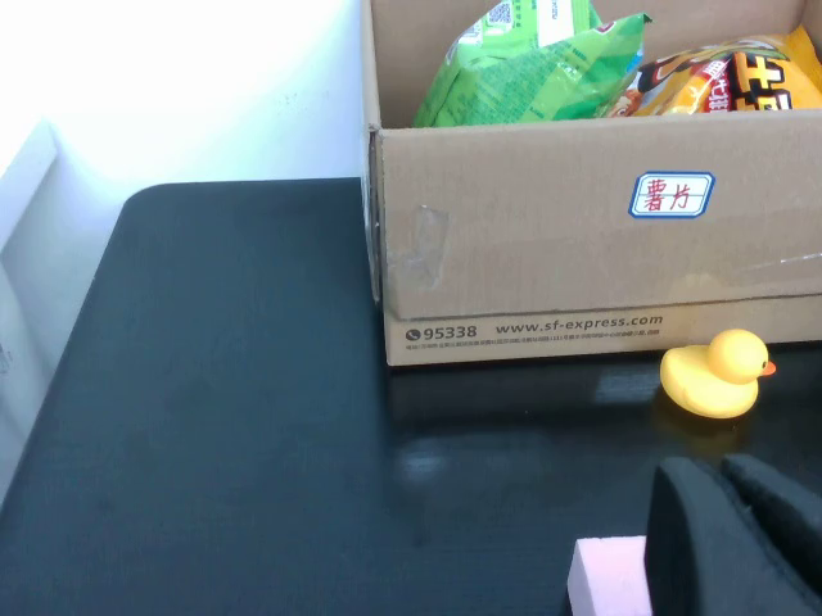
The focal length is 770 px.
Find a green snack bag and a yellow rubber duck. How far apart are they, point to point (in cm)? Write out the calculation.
Green snack bag: at (541, 60), depth ≈ 41.2 cm
Yellow rubber duck: at (709, 379), depth ≈ 41.4 cm
Offset across the image ≈ 19.1 cm
Depth offset = 41.4 − 41.2 = 0.2 cm
Straight-line distance = √(offset across the image² + depth offset²) = √(19.1² + 0.2²) = 19.1 cm
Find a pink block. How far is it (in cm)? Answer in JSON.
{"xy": [606, 576], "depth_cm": 31.5}
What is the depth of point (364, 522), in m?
0.37
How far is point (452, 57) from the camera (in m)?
0.45
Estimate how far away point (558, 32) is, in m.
0.46
